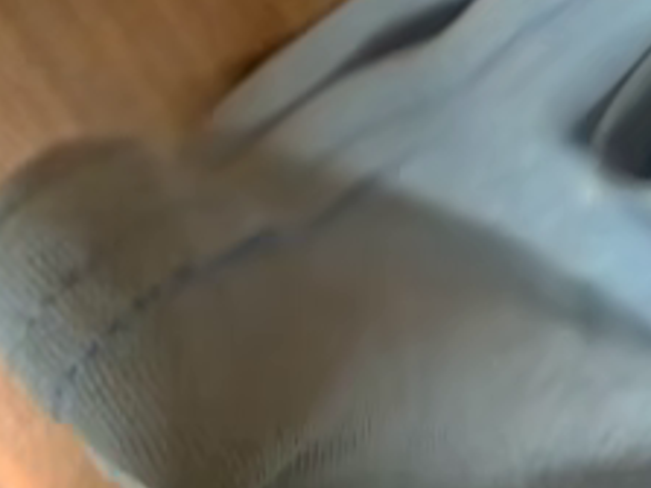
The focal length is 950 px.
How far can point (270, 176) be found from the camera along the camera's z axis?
0.156 meters

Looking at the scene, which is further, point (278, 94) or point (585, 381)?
point (585, 381)

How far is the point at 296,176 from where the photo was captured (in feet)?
0.514

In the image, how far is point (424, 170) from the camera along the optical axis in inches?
6.21

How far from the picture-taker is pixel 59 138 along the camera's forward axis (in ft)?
0.500

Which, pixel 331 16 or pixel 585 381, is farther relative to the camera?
pixel 585 381

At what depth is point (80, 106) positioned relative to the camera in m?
0.151

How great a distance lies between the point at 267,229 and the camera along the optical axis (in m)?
0.159

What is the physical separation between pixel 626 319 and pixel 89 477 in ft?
0.332

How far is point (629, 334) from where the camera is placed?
6.68 inches

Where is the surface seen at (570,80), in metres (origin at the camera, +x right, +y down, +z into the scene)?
(0.037, -0.026, 0.151)

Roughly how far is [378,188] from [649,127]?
43 mm

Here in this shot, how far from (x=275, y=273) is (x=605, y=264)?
2.16 inches

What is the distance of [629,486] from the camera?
0.176m

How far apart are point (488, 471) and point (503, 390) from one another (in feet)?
0.050

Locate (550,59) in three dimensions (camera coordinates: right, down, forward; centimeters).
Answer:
(3.4, -2.9, 15.0)

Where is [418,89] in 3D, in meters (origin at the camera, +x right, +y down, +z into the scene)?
(0.014, -0.024, 0.151)

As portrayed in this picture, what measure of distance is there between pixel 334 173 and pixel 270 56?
22 millimetres

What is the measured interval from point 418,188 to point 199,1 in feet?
0.154

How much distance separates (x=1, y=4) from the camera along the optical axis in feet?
0.471
